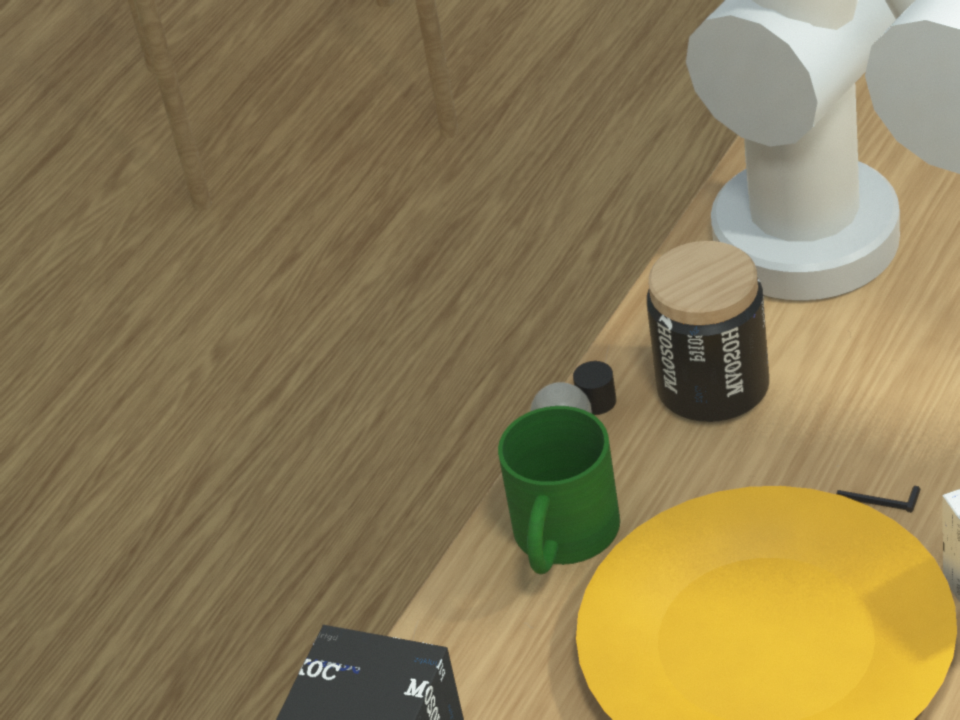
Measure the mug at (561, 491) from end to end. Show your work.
Physical size ≈ 10.4 cm
Endpoints: (546, 407), (575, 562)
Size in the image = √((575 - 546)² + (562 - 407)²) = 158 px
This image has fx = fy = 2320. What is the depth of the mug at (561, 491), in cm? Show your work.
Distance = focal length × physical size / size in the image = 2320 × 10.4 / 158 = 152.7 cm
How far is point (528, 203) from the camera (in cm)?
328.7
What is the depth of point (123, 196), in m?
3.432
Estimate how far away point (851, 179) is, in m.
1.668
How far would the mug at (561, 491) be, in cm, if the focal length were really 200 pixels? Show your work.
Distance = focal length × physical size / size in the image = 200 × 10.4 / 158 = 13.2 cm
